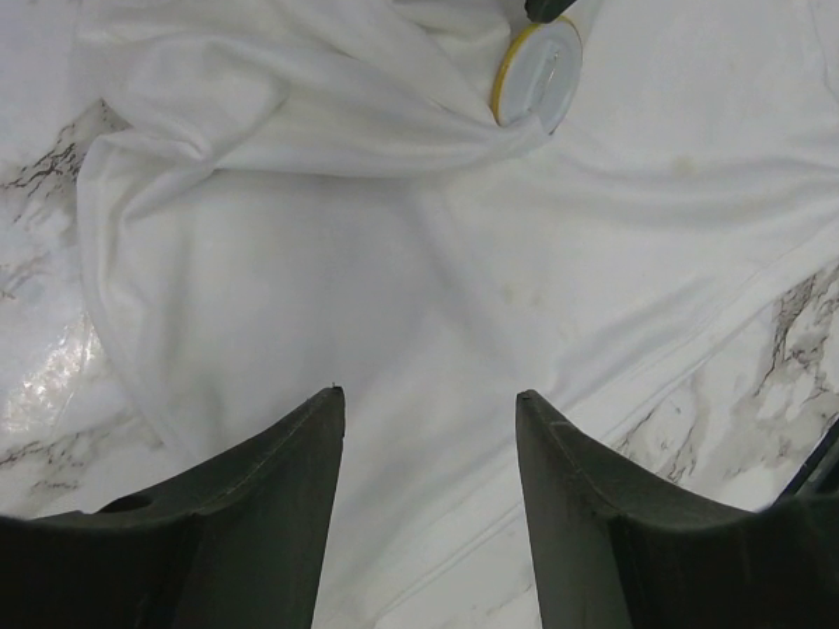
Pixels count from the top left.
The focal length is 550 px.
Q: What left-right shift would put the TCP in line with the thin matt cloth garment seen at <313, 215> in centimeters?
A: left 4.0 centimeters
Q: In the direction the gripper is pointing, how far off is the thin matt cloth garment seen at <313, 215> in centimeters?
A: 6.6 centimeters
